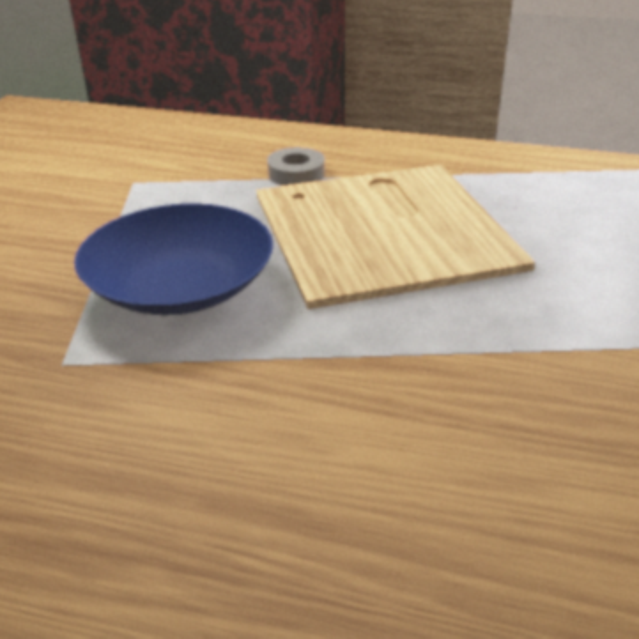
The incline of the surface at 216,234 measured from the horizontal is 43 degrees.
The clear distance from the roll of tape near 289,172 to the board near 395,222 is 0.010m.
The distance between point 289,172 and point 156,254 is 0.192m.
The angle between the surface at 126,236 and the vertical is 40 degrees.
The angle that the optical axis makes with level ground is 36 degrees.
